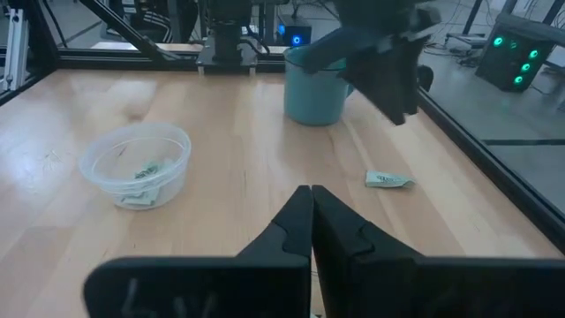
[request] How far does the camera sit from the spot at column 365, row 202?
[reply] Around 12.9 inches.
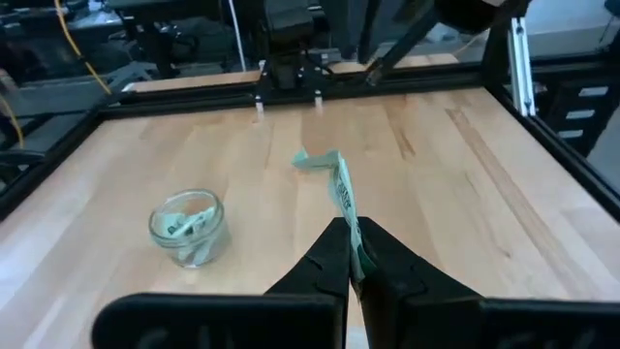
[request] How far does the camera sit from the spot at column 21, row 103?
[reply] Around 115.7 inches.
